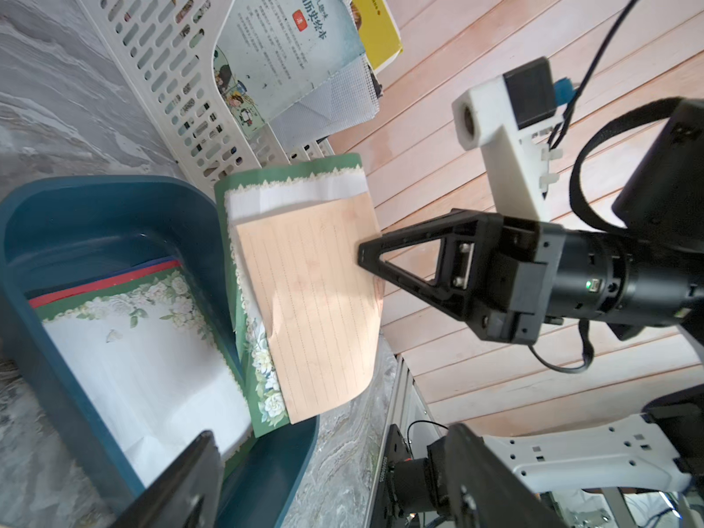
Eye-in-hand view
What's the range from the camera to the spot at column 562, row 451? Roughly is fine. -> around 37 centimetres
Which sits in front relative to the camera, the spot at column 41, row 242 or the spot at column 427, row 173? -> the spot at column 41, row 242
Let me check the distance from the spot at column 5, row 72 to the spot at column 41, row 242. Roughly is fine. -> around 14 centimetres
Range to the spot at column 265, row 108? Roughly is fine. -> around 33 centimetres
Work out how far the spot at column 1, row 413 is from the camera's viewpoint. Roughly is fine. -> around 14 centimetres
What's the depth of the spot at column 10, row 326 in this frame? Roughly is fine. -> around 13 centimetres
